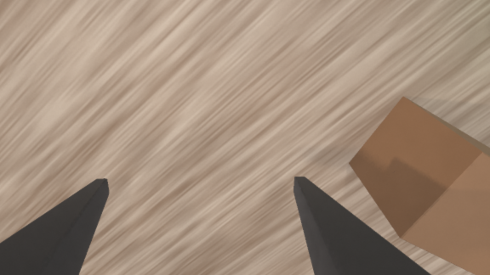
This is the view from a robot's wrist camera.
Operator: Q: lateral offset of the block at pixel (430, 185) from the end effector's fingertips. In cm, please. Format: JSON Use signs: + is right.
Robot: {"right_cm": 10.0}
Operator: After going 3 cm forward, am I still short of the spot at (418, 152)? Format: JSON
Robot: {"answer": false}
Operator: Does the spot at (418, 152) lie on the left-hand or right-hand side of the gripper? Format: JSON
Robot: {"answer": "right"}
